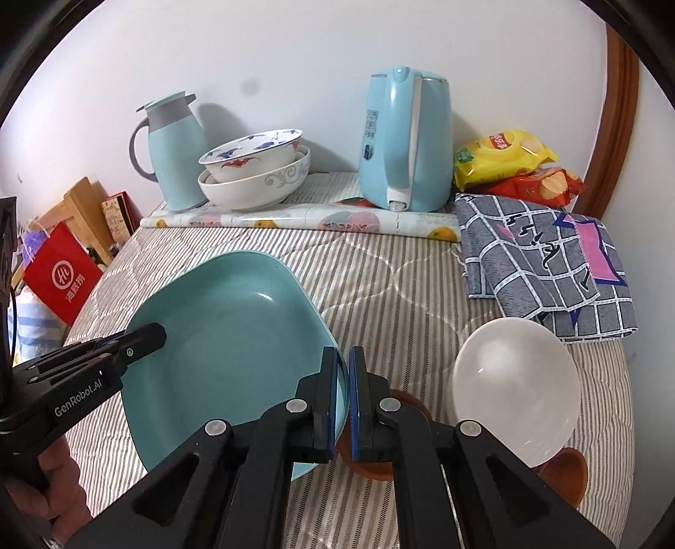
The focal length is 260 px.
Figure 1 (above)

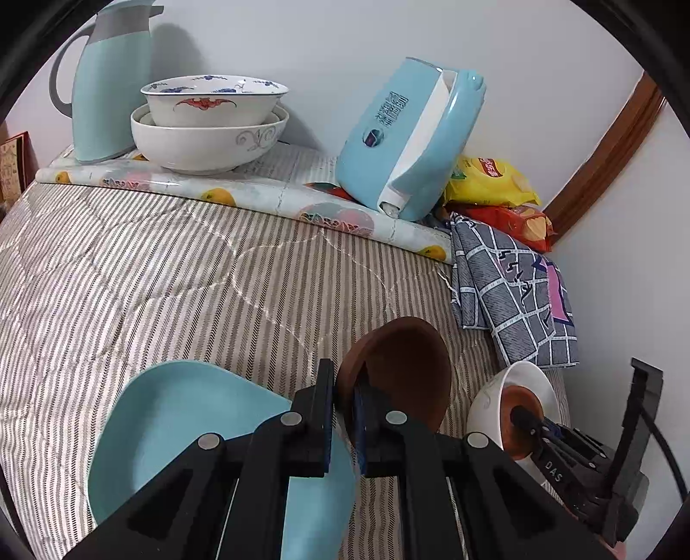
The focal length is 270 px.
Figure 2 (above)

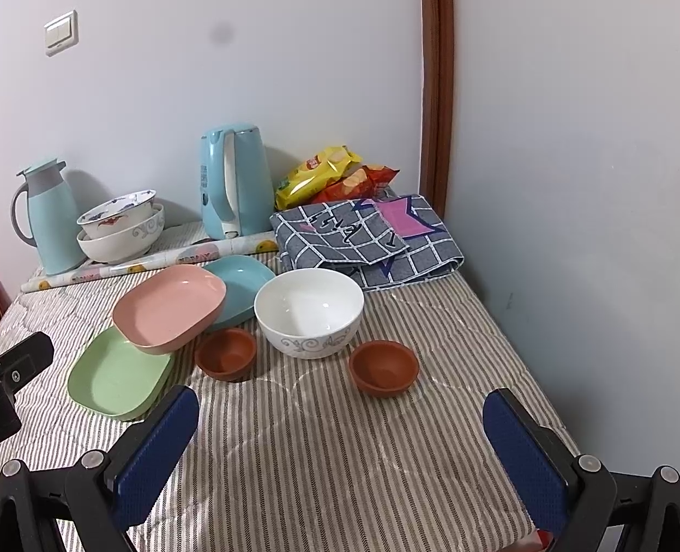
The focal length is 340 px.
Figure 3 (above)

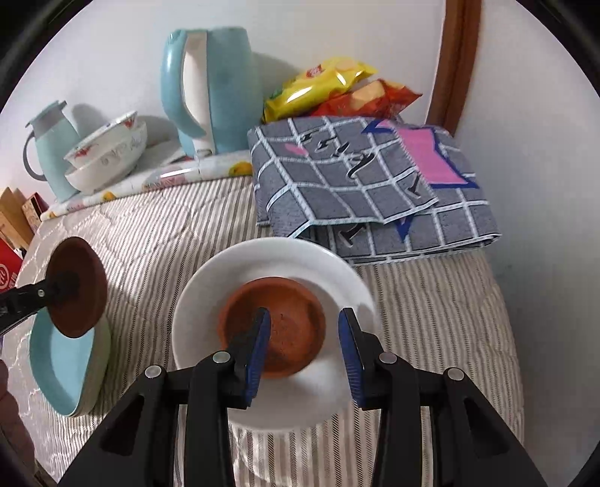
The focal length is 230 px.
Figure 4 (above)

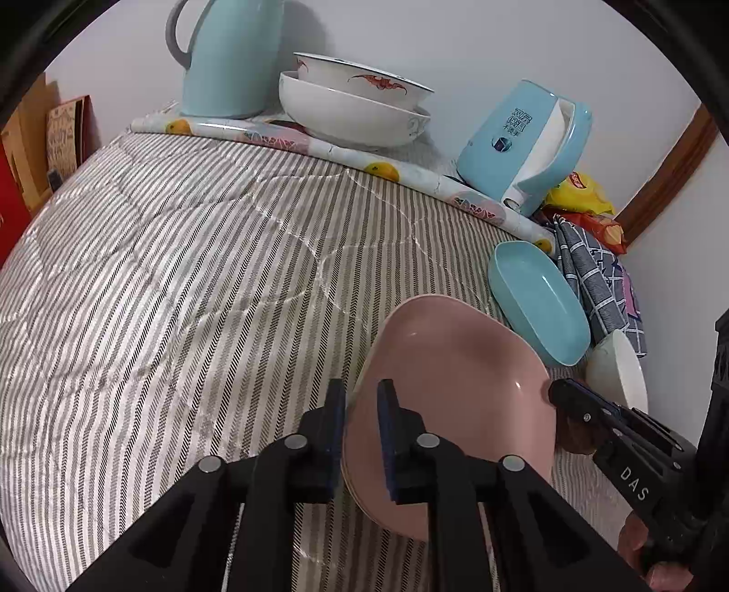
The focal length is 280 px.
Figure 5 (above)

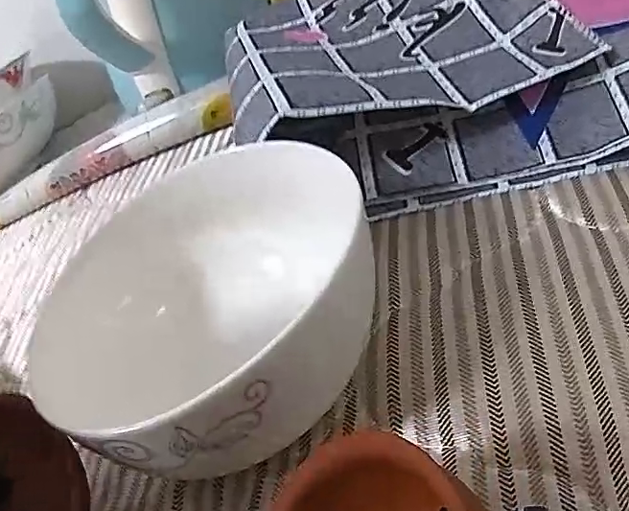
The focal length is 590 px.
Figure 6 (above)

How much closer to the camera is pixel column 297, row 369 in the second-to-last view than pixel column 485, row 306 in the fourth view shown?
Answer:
2.7cm
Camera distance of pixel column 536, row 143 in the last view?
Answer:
24.3cm
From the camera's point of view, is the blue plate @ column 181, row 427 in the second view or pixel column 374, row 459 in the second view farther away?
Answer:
The blue plate @ column 181, row 427 in the second view
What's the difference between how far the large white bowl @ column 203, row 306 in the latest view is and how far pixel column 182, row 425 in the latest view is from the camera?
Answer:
9.0cm
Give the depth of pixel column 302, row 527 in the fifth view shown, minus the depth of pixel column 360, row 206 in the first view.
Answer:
-27.4cm
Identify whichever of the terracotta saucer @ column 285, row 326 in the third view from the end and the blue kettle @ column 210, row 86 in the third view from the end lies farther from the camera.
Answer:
The blue kettle
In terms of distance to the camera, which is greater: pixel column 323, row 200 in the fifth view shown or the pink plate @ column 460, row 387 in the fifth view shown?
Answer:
Pixel column 323, row 200 in the fifth view shown
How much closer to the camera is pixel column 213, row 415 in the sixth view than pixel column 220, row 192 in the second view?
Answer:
9.0cm
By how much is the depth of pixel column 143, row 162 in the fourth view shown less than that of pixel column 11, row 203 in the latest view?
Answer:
9.6cm
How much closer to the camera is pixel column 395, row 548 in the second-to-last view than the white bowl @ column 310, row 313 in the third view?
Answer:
29.4cm
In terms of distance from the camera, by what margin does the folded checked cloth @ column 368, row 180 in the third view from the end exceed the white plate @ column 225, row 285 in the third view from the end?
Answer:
7.1cm
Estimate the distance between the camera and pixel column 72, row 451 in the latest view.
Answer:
17.5cm
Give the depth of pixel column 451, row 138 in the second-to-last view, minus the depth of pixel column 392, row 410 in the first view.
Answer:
32.3cm
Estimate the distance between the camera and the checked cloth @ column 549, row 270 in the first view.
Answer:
23.2cm
